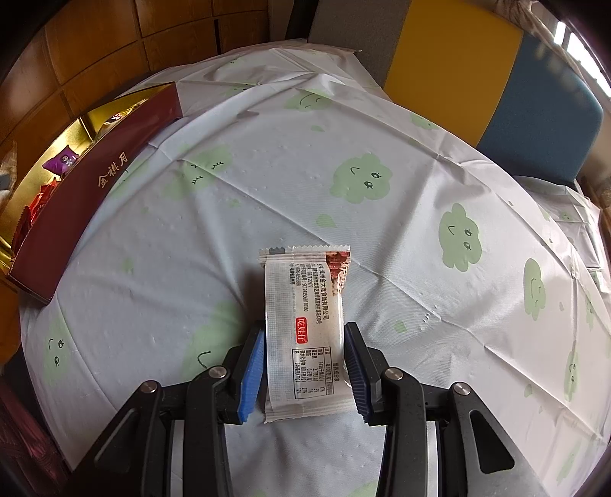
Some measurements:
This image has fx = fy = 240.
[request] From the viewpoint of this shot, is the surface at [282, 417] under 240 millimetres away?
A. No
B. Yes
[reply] B
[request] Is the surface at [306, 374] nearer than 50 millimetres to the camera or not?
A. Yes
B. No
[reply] B
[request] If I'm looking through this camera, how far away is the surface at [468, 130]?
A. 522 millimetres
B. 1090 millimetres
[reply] A
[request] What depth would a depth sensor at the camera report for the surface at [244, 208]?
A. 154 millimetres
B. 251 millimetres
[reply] A
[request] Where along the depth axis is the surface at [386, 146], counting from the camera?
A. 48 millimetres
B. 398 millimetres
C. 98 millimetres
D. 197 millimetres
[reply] D
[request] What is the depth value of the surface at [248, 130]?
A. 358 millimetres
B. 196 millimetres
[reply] B
